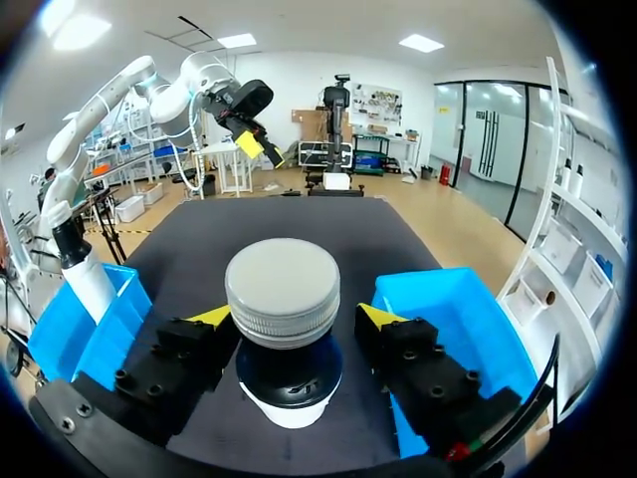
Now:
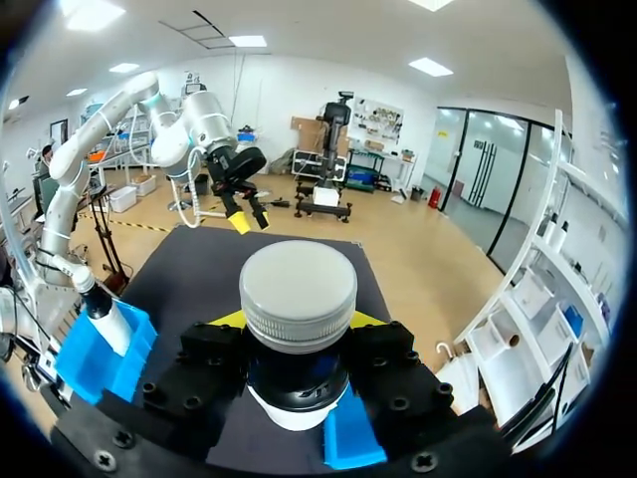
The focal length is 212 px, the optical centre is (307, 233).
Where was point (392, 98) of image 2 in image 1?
[388, 80]
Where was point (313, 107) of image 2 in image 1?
[311, 97]
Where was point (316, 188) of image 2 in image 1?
[325, 174]
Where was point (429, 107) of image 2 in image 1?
[426, 84]
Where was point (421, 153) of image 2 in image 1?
[425, 132]
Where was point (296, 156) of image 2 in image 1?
[301, 148]
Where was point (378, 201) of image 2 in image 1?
[389, 183]
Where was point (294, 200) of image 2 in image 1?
[304, 189]
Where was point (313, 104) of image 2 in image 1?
[310, 95]
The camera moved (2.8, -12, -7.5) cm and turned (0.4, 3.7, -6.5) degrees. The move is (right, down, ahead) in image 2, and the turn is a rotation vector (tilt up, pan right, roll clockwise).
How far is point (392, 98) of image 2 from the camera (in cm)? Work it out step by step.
In image 1: (388, 80)
Lens distortion: too large to triangulate
Depth ≈ 345.0 cm
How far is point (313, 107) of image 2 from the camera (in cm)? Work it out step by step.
In image 1: (311, 97)
Lens distortion: too large to triangulate
Depth ≈ 354.6 cm
